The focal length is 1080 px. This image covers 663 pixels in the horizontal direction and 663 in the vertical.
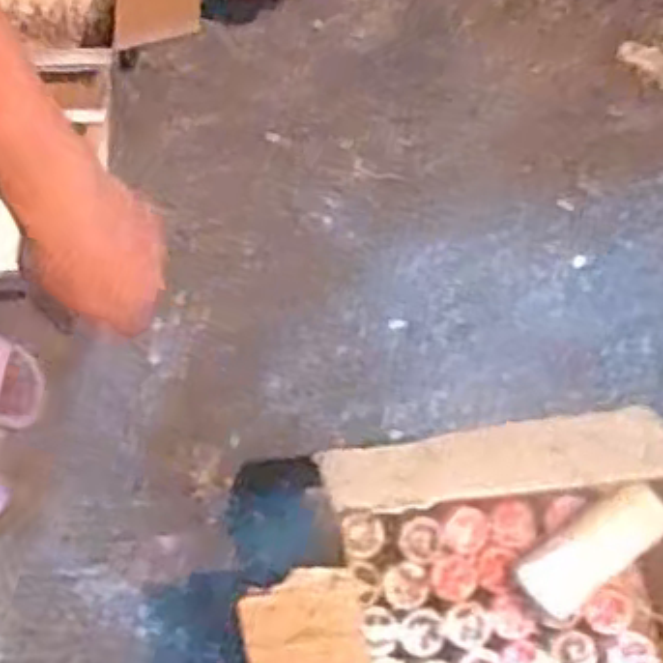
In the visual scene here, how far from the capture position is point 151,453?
1.46 meters

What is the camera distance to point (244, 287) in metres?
1.52

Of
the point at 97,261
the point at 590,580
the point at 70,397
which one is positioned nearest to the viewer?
the point at 97,261

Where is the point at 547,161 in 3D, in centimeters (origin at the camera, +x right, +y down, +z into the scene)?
(30.1, -24.3, 158.2)

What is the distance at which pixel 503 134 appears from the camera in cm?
158.0

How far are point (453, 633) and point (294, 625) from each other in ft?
0.73

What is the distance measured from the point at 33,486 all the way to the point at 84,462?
73 mm

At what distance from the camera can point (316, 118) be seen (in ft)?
5.06

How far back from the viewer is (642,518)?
4.004 feet

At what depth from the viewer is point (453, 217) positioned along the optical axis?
1.57m

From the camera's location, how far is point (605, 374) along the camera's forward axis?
1547 millimetres

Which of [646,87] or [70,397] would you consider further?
[646,87]

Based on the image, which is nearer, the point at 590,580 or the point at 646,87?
the point at 590,580

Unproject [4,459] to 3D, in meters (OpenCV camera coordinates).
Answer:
(-0.433, 0.171, 1.421)

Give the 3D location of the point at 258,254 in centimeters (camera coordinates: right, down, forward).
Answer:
(-10.4, -10.9, 153.1)

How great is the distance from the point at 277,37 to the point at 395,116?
20.3 centimetres

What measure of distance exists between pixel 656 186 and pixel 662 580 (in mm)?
562

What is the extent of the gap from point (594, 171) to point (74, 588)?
3.003 ft

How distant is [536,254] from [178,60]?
1.855 ft

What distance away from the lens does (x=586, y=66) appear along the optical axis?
5.184ft

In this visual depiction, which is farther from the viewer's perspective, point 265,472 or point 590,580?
point 265,472

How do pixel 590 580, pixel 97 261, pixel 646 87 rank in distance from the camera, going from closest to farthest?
pixel 97 261
pixel 590 580
pixel 646 87

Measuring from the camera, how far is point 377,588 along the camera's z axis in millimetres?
1249
